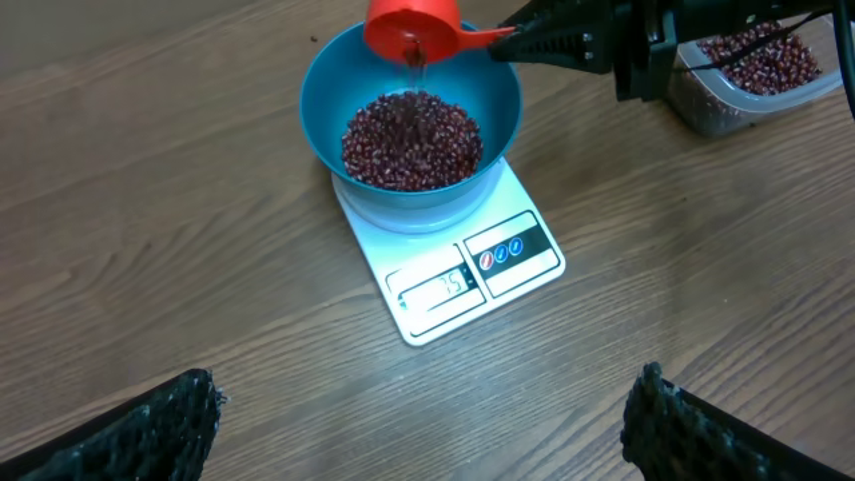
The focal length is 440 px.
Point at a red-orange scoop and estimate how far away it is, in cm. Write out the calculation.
Position in the image: (413, 27)
Endpoints: (365, 34), (506, 34)
Apparent size = 506 − 365 = 141 px
Physical size ≈ 9.1 cm
Distance = focal length × physical size ÷ apparent size = 440 × 9.1 ÷ 141 = 28.4 cm
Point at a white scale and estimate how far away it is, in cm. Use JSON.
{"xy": [460, 261], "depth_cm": 36.4}
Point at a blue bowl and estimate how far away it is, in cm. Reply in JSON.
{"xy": [409, 120], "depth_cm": 38.2}
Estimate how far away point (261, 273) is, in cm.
38.0
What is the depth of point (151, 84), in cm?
45.8
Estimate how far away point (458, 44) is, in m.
0.284
